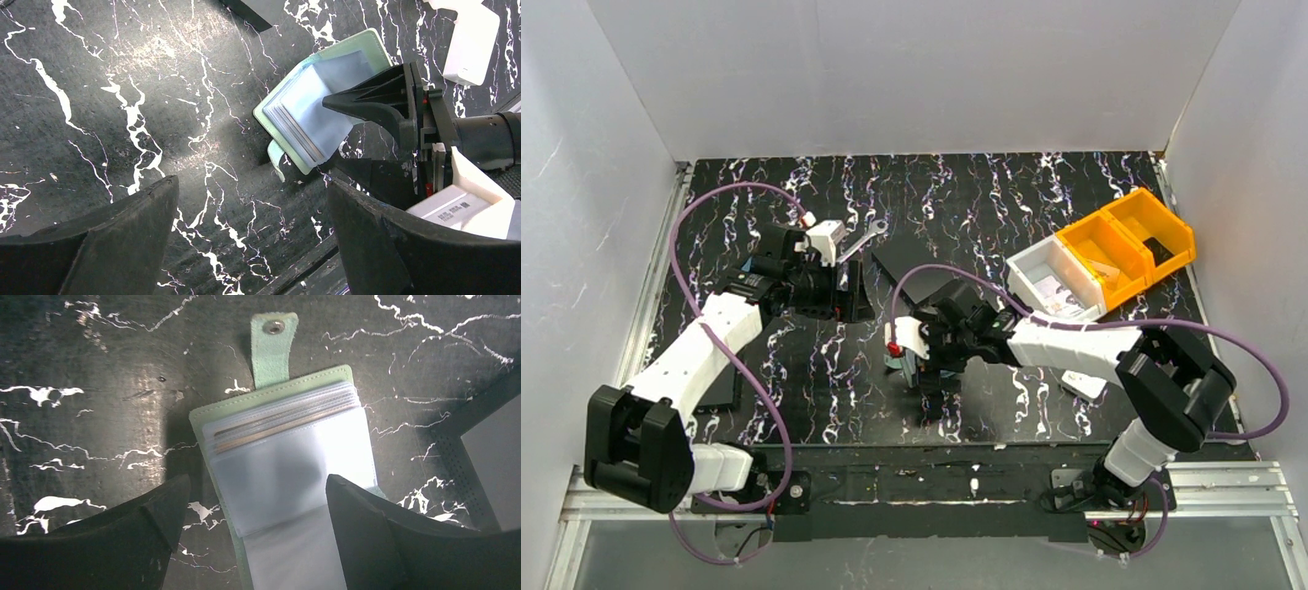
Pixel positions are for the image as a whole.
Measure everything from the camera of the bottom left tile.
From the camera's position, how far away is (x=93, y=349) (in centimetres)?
14.4

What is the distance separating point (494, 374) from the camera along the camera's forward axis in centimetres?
18.8

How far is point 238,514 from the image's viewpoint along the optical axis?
0.161 m

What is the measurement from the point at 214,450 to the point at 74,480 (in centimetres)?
8.6

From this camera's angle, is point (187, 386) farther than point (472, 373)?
No

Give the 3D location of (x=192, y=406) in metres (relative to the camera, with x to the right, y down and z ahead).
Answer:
(-0.041, -0.023, 0.159)

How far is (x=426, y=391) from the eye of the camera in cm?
18.2

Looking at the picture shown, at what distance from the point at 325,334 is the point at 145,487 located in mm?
145

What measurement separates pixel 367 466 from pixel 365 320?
91mm

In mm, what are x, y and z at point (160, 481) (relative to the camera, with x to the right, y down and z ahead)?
(-63, 23, 165)

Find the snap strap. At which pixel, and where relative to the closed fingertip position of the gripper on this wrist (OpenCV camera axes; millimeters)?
[274,350], offset (15, -68, -6)

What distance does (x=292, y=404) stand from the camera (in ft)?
0.512

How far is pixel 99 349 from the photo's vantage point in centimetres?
14.4

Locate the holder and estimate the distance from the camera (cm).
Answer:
[283, 455], 15.5 cm

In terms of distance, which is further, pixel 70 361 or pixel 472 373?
pixel 472 373

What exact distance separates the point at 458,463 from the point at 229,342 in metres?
0.173

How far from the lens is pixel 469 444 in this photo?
16.6cm

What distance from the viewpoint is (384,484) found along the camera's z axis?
191 mm
